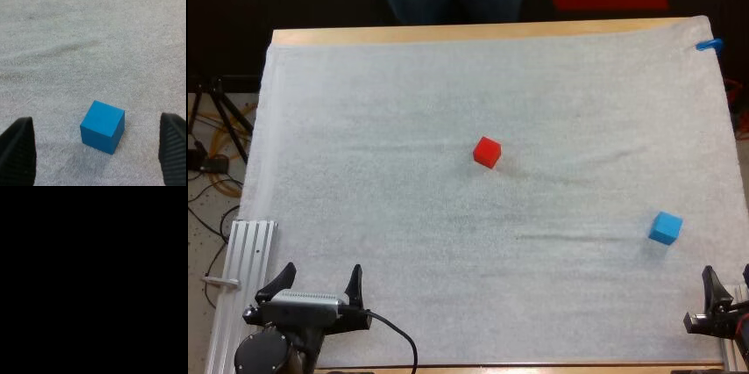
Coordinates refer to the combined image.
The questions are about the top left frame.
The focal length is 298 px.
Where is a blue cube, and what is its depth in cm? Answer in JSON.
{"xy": [102, 126], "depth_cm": 32.9}
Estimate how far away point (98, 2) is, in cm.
54.9
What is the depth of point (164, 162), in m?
0.118
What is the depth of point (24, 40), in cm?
49.7
